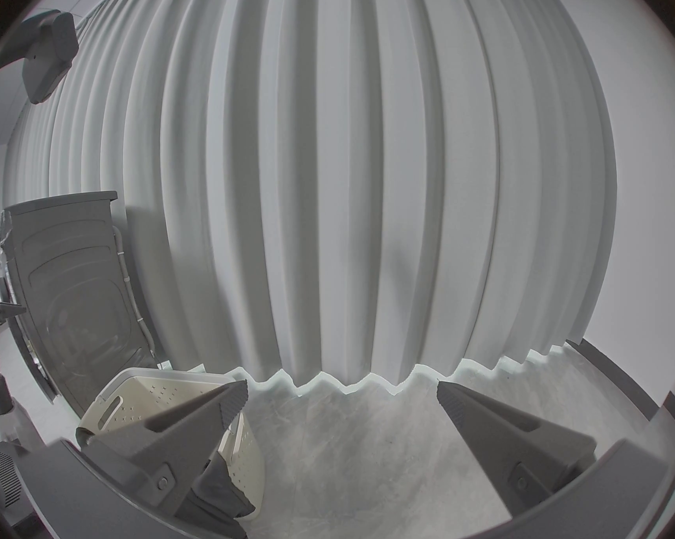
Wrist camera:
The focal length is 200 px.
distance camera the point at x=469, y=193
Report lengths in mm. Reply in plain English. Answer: 573 mm from the camera.
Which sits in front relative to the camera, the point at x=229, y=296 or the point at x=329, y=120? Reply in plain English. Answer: The point at x=329, y=120 sits closer.
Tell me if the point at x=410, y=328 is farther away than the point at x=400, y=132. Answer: Yes
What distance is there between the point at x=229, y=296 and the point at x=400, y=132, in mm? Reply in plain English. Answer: Best guess: 785 mm.
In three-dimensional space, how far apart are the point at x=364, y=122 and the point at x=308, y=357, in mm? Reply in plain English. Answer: I get 816 mm.
